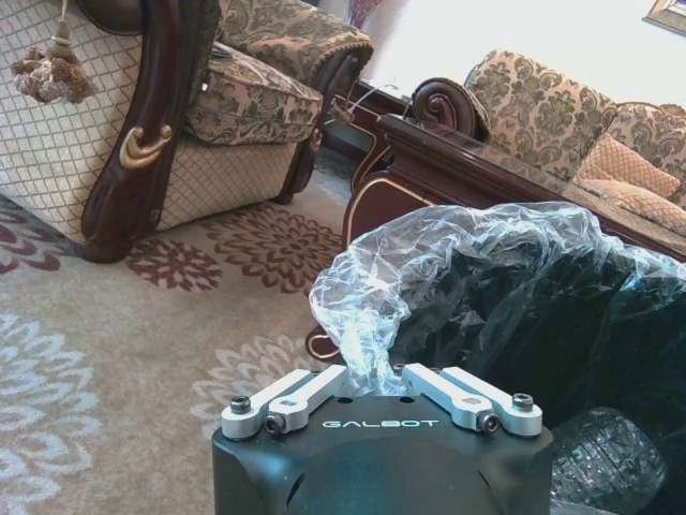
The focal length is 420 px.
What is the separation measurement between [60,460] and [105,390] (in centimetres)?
12.5

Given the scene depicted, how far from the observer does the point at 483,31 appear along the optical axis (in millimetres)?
2486

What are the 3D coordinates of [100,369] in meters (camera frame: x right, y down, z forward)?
(-0.389, 0.169, 0.667)

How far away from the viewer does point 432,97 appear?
5.989 feet

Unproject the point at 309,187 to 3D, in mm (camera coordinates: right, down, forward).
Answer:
(-164, -355, 1967)

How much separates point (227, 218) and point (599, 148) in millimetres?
1905

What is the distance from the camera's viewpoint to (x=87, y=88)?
594mm

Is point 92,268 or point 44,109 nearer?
point 44,109

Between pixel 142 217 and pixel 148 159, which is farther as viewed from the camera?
pixel 142 217

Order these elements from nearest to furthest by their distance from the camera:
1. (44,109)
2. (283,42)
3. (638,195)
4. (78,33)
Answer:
(78,33)
(44,109)
(283,42)
(638,195)

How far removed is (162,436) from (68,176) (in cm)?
50.9

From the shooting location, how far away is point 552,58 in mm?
2408

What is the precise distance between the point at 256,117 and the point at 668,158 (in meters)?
2.150

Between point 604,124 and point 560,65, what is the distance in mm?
490

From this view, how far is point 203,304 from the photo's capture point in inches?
36.12

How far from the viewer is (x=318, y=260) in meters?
1.340

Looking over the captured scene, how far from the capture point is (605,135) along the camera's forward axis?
7.101ft

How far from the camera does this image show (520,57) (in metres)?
2.232

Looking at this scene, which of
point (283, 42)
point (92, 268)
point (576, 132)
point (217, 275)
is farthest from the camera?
point (576, 132)

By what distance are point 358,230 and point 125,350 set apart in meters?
0.461

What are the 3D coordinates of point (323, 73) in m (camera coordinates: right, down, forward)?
(-0.068, -0.608, 1.345)

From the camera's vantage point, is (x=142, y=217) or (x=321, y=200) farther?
(x=321, y=200)

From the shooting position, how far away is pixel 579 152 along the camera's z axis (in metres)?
2.197
